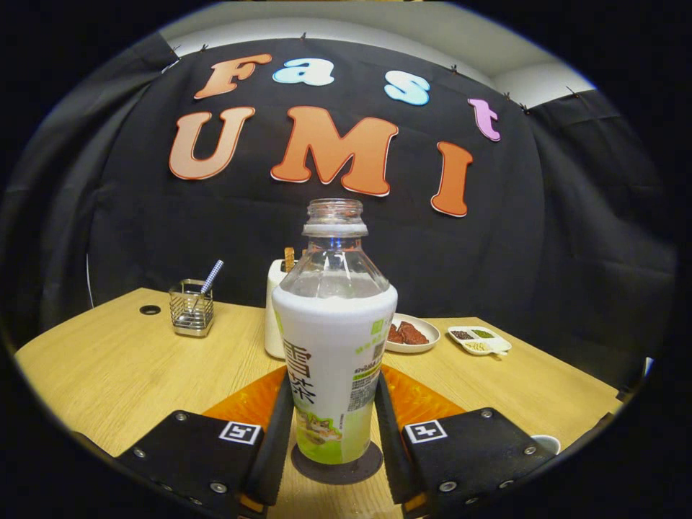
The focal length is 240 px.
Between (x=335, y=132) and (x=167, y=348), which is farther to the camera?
(x=335, y=132)

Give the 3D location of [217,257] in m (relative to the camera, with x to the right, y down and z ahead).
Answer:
(-0.361, -0.009, 0.596)

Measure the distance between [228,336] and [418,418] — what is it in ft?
1.183

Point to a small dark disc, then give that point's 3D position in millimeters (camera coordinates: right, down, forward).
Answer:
(150,310), at (-418, 120, 365)

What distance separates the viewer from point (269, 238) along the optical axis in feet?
2.000

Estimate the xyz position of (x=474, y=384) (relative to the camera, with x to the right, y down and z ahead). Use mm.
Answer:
(215, 230, 291)

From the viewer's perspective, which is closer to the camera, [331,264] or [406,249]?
[331,264]

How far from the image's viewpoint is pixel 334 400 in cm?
9.6

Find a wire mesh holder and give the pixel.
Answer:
[192, 308]

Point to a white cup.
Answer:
(546, 442)

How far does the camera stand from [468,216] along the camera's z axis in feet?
2.387

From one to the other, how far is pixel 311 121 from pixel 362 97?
219 millimetres

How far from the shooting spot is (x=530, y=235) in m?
0.813

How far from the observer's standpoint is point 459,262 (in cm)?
73.7

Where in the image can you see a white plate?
(432, 339)

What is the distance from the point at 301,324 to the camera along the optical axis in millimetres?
86

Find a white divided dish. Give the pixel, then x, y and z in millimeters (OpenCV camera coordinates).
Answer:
[480,340], at (314, 210, 452)

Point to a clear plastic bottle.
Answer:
(334, 339)

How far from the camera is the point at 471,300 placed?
0.770 m

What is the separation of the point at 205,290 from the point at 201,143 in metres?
0.538

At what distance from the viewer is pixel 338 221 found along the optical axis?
9.7 centimetres

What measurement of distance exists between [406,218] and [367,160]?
226mm

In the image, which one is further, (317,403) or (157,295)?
(157,295)
